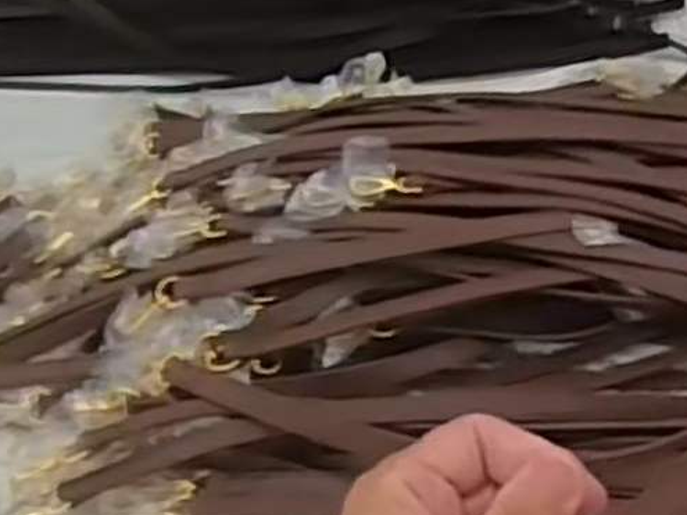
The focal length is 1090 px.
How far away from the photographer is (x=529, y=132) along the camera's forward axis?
769 mm

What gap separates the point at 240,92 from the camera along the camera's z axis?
95.9 centimetres

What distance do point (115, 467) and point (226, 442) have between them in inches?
2.66

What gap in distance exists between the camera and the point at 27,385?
692mm

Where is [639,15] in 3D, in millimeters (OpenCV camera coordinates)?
(290, -237, 1060)

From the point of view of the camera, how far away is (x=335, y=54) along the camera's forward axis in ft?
3.306

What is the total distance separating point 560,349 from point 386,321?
0.390 ft

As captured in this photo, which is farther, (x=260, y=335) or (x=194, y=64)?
(x=194, y=64)

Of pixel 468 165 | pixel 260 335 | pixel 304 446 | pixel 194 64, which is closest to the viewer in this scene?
pixel 304 446

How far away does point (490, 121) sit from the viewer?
77.7 cm

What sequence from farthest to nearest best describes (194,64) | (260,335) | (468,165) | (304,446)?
(194,64) → (468,165) → (260,335) → (304,446)

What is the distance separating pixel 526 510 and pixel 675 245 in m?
0.401

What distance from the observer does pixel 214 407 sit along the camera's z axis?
60.3 cm

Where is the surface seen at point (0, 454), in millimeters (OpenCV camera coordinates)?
(-208, 119, 664)

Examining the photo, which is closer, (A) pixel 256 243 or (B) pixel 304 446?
(B) pixel 304 446

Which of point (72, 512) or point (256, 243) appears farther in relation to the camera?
point (256, 243)

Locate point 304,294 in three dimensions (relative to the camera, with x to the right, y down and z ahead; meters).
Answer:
(-0.024, 0.023, 0.677)

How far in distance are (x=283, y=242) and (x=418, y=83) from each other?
0.348 meters

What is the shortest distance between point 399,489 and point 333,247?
354mm

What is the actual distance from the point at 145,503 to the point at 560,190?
1.087 ft

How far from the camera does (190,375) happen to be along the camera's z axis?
2.045 feet

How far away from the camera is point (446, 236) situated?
67.9cm

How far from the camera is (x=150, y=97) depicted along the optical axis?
3.198ft
